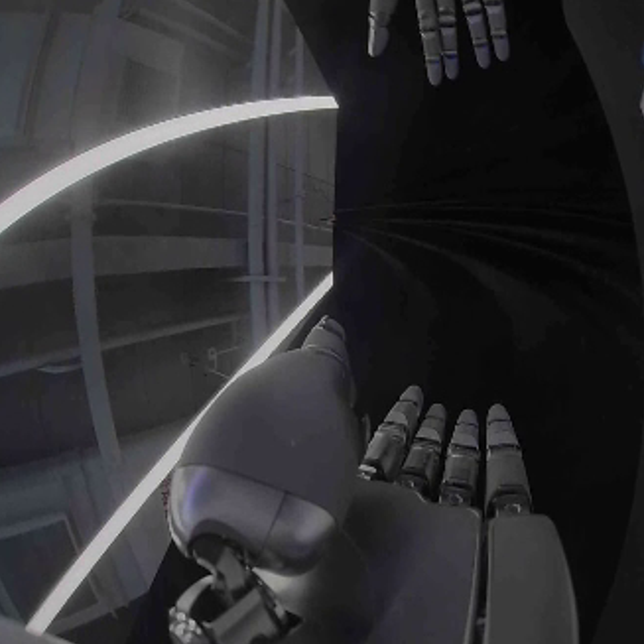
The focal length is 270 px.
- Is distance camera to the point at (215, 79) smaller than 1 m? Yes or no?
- no
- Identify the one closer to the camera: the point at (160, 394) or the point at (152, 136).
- the point at (152, 136)
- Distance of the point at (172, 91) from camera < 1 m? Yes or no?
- no
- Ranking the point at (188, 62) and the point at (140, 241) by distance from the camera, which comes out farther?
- the point at (188, 62)
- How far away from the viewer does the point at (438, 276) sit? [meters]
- 0.90 m
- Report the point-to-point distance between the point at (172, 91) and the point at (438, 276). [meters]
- 2.73 m
